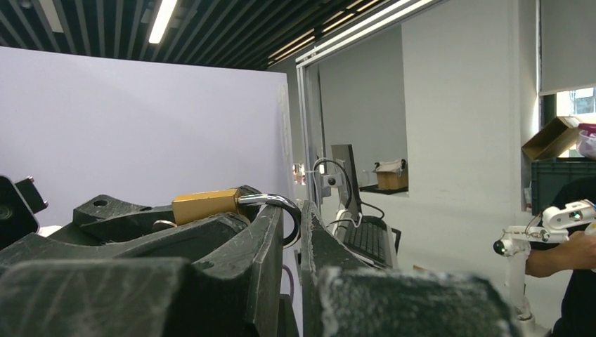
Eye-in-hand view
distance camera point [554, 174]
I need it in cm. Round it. 178 cm
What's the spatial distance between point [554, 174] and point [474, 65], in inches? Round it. 35 in
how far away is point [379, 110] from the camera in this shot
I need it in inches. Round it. 116 in
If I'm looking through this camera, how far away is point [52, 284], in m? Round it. 0.03 m
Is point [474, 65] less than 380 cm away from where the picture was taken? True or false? true
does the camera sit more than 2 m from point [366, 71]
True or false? true
